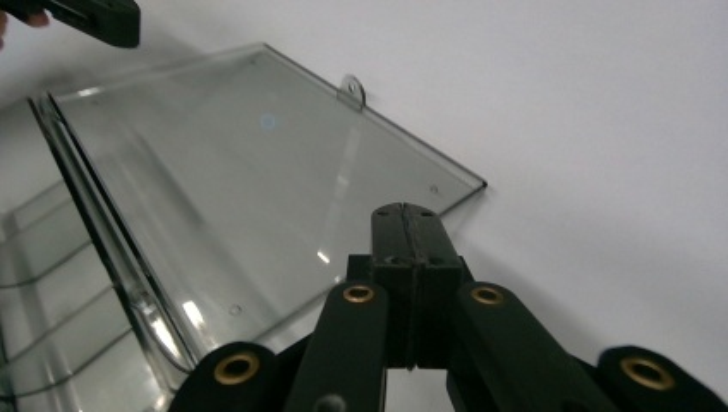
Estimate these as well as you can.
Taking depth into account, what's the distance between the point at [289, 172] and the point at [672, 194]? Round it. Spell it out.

Six inches.

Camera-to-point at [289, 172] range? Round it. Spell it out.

Seven inches.

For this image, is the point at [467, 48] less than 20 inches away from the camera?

Yes.

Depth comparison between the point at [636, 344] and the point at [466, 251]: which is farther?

The point at [466, 251].

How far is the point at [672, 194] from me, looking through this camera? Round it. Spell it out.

Six inches.

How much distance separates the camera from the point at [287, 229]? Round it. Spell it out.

Seven inches.

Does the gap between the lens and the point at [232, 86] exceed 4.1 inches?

Yes.

